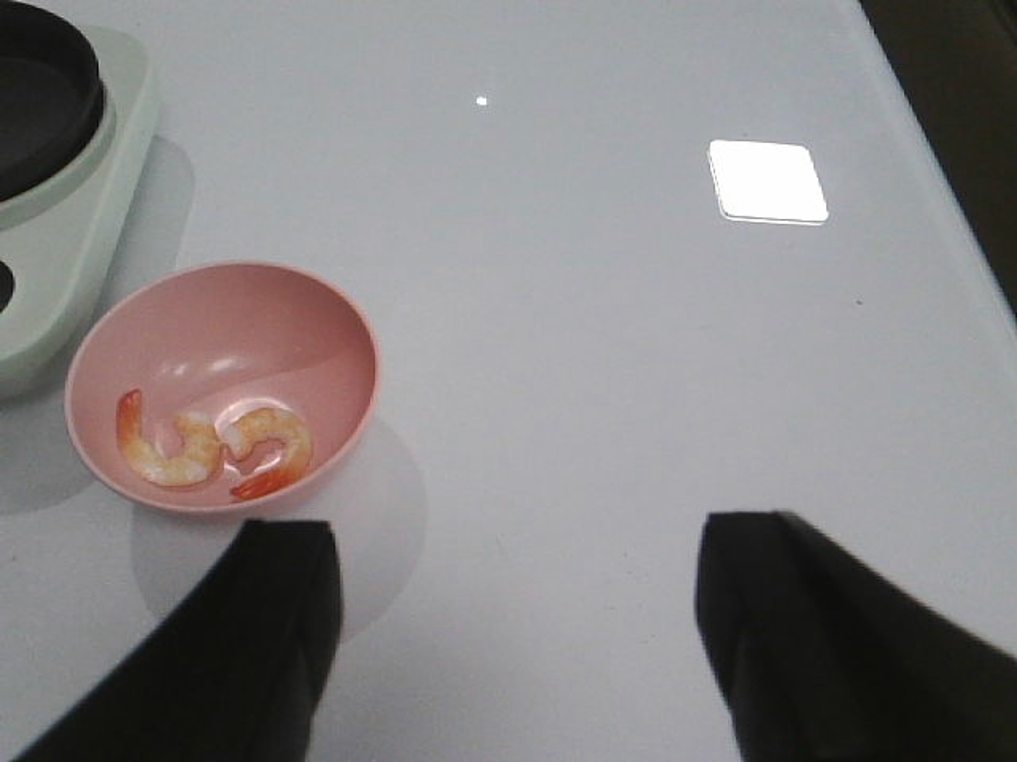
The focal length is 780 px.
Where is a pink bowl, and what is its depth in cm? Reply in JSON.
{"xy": [224, 340], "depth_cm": 39.9}
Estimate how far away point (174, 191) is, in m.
0.486
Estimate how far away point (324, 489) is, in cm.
38.8
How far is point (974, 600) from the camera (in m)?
0.390
